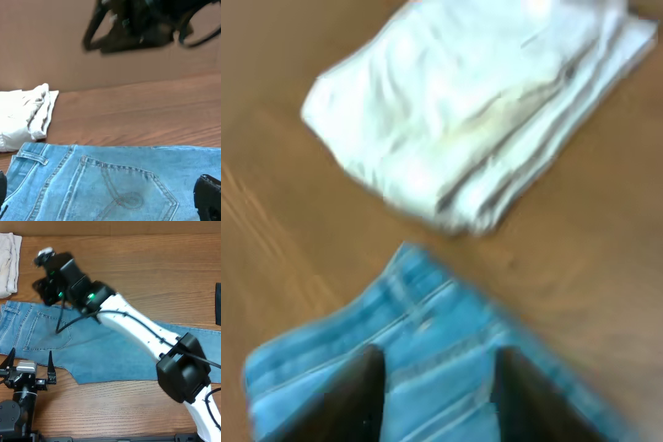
From the camera, how far is the point at column 198, row 167 (mm)? A rough figure will do. Answer: By my estimate, the point at column 198, row 167 is 316 mm from the camera.
From the camera, how far is the point at column 88, row 171 (mm)? A rough figure will do. Answer: By my estimate, the point at column 88, row 171 is 331 mm from the camera.
From the camera, how far is the point at column 189, row 130 (mm)? A rough figure will do. Answer: By my estimate, the point at column 189, row 130 is 400 mm from the camera.
From the camera, how far is the point at column 189, row 131 (mm)? A rough figure will do. Answer: By my estimate, the point at column 189, row 131 is 396 mm from the camera.
From the camera, how far is the point at column 95, row 172 (mm)? A rough figure will do. Answer: By my estimate, the point at column 95, row 172 is 328 mm from the camera.
From the camera, how far is the point at column 219, row 206 (mm)? A rough figure will do. Answer: By my estimate, the point at column 219, row 206 is 78 mm from the camera.
